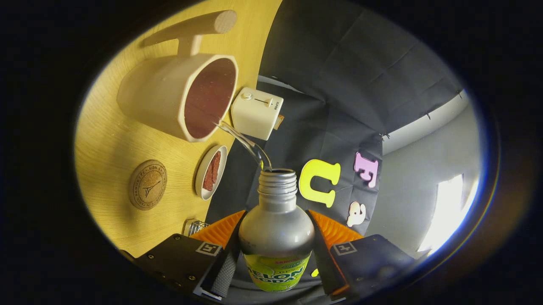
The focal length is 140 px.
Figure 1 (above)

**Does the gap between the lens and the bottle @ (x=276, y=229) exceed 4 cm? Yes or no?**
Yes.

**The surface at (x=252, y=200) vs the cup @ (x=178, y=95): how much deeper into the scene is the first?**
63.3 cm.

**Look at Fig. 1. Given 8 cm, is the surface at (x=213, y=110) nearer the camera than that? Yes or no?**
No.

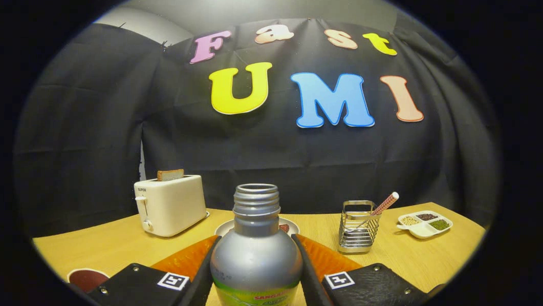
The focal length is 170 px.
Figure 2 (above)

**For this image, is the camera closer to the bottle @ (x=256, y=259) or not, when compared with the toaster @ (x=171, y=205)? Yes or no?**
Yes.

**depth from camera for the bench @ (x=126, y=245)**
23.2 cm.

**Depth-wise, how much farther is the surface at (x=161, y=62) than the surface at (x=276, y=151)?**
25.2 cm.

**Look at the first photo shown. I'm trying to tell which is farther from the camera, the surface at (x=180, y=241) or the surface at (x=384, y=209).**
The surface at (x=384, y=209).

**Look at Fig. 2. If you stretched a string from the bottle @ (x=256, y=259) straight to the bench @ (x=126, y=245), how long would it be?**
41.7 cm.

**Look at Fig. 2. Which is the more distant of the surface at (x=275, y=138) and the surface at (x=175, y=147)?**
The surface at (x=175, y=147).

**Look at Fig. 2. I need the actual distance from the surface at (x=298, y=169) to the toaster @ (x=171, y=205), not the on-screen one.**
44.8 cm.

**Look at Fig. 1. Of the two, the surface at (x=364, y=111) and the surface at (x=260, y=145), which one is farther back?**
The surface at (x=364, y=111).

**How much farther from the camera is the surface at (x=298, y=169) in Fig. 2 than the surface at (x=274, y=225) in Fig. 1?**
52.5 cm.

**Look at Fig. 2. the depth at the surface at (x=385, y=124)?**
57.2 cm.

